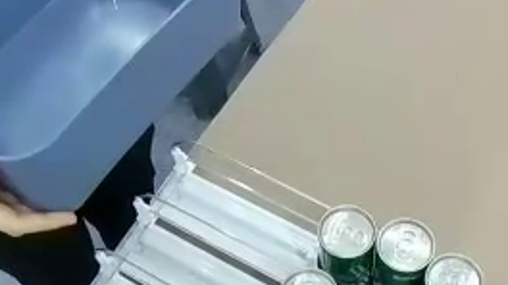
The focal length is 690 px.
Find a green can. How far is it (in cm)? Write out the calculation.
Pixel: (345, 230)
Edges: (320, 254), (372, 254)
Apparent size = 372 - 320 = 52 px
Physical size: about 4.6 cm
Distance = focal length * physical size / apparent size = 690 * 4.6 / 52 = 61.0 cm
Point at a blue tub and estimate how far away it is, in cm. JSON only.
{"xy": [76, 37], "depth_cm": 60.5}
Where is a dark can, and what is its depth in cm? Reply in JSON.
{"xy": [405, 241], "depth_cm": 60.8}
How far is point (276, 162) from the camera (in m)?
0.808
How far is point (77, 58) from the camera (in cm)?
59.8
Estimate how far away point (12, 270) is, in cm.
93.5
